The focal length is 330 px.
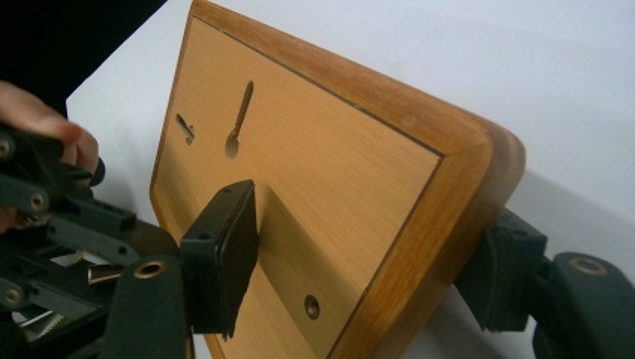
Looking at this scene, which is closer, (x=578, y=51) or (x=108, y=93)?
(x=578, y=51)

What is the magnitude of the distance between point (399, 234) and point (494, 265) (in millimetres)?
22

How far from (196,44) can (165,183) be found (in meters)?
0.081

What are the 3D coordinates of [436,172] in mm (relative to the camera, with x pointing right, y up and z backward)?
(23, 1, -61)

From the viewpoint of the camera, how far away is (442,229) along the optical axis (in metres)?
0.062

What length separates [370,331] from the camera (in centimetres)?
7.0

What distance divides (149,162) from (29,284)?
0.143 meters

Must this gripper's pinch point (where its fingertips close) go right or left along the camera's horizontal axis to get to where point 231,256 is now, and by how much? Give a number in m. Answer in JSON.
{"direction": "left", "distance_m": 0.029}

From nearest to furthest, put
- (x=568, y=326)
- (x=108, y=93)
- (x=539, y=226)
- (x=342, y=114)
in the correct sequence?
(x=568, y=326)
(x=342, y=114)
(x=539, y=226)
(x=108, y=93)

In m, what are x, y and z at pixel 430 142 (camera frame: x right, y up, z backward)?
(0.022, 0.007, -0.063)

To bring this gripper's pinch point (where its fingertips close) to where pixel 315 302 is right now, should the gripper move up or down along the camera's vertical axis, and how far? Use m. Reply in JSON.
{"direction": "down", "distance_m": 0.023}

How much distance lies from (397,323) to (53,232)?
126mm

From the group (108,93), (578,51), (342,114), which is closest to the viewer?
(342,114)

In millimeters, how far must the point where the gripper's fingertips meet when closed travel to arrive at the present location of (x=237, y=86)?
61

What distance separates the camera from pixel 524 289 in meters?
0.068

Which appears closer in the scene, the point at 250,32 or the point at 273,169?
the point at 273,169

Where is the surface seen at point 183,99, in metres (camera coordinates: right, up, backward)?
(-0.073, 0.044, -0.178)

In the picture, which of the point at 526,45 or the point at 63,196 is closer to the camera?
the point at 63,196

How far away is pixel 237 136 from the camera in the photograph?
123 mm

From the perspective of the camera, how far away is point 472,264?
75 millimetres

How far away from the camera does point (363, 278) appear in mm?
72

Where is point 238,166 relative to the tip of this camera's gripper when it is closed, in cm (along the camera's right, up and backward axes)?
(-3.7, 1.3, -0.7)

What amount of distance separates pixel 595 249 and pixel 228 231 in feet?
0.374

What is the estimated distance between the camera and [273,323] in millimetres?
94

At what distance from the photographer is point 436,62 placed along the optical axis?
169 mm

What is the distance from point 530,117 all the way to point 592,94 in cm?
2.2

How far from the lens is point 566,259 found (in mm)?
65
